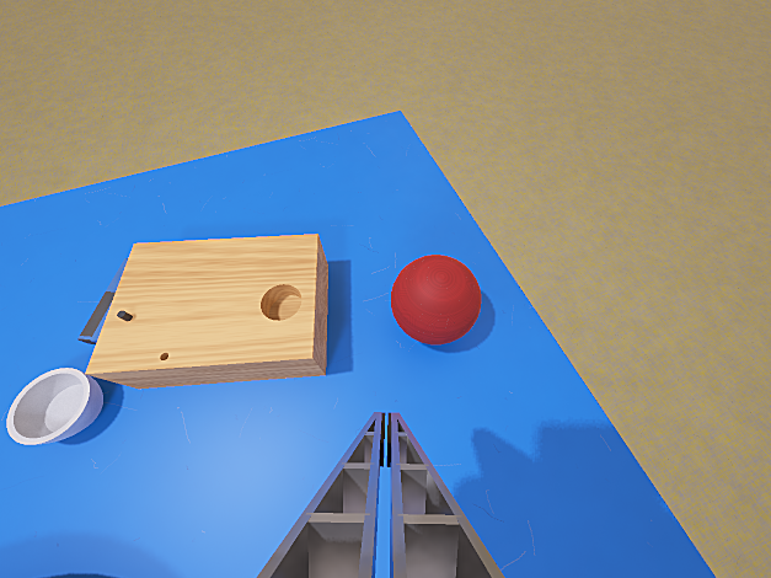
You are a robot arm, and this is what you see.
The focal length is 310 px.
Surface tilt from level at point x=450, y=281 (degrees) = 11
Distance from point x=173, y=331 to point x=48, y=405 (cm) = 12.4
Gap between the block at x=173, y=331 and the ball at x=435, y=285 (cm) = 5.7
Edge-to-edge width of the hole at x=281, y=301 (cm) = 3.0
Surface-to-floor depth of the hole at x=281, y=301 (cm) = 1.8
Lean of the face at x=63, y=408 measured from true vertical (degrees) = 90
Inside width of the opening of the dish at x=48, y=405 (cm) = 4.4
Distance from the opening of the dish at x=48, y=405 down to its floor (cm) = 1.7
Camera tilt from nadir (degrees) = 29
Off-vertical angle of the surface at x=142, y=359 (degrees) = 90
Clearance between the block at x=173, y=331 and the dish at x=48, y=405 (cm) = 1.8
